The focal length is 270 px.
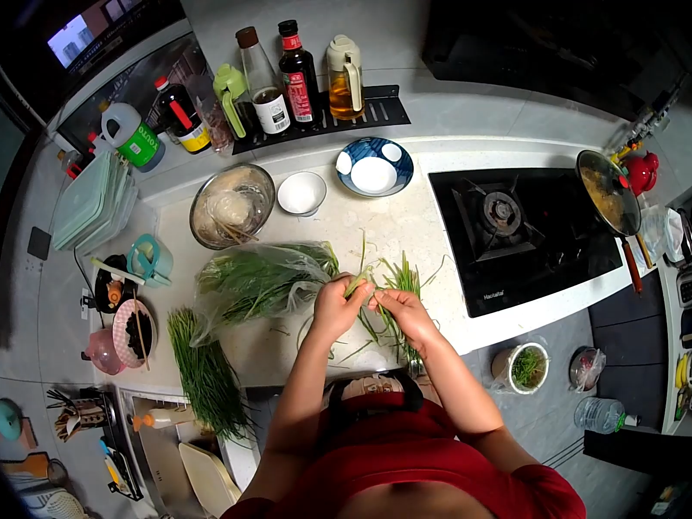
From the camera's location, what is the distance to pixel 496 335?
58.9 centimetres

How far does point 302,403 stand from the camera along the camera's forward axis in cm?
34.8

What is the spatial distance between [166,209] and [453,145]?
991 millimetres

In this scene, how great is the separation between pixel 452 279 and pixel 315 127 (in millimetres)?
496

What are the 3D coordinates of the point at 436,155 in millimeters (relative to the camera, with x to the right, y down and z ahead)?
(283, -327, 758)

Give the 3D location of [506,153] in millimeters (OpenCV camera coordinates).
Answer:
(574, -385, 777)

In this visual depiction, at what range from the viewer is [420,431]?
1.163ft

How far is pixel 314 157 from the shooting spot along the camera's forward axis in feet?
2.446

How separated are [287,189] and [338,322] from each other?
442 mm

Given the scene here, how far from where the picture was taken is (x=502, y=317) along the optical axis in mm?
606

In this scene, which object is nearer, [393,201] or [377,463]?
[377,463]

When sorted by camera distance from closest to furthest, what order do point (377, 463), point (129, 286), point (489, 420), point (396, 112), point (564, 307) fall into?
point (377, 463), point (489, 420), point (396, 112), point (564, 307), point (129, 286)

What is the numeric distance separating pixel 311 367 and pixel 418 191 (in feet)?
1.886

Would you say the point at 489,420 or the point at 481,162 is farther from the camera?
the point at 481,162

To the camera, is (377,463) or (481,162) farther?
(481,162)

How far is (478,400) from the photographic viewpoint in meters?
0.337

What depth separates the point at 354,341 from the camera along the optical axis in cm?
61.3

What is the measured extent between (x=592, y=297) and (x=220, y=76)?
3.902 ft

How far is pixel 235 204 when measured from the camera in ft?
2.288

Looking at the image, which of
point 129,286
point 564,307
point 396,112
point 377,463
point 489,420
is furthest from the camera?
point 129,286

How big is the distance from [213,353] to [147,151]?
616 millimetres

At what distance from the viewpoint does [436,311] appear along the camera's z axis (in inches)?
24.59

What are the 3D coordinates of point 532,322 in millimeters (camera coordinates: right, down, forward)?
(516, 176, 592)
